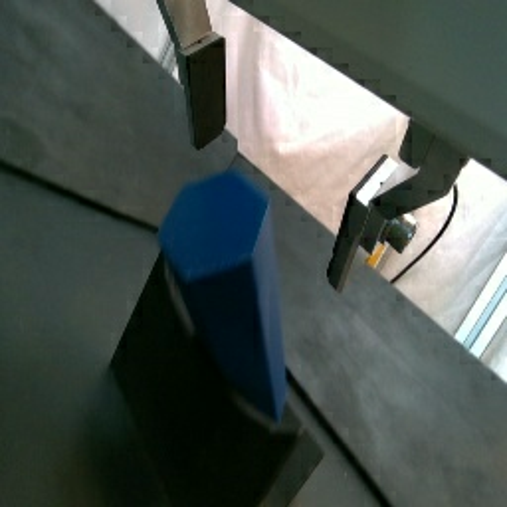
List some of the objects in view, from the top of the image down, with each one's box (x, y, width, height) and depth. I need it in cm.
blue hexagonal prism: [158, 170, 127, 250]; 12.8 cm
black block: [113, 257, 210, 250]; 16.0 cm

